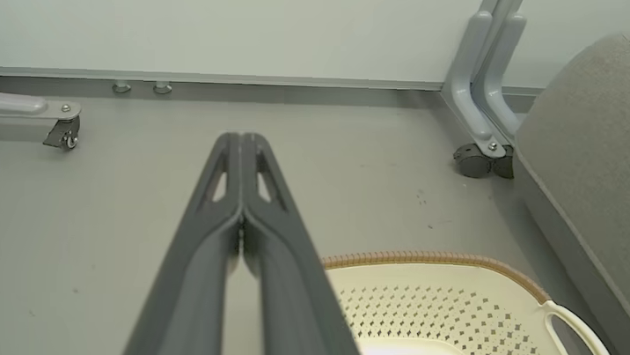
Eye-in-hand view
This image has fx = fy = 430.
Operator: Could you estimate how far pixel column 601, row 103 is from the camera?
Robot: 600 millimetres
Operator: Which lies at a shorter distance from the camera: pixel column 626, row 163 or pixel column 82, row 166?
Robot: pixel column 626, row 163
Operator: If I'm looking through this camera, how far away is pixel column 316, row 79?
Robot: 867 millimetres
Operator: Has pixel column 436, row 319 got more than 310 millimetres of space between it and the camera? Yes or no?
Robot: yes
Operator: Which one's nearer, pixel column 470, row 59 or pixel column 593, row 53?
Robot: pixel column 593, row 53
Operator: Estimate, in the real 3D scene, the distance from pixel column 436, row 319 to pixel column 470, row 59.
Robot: 529 millimetres
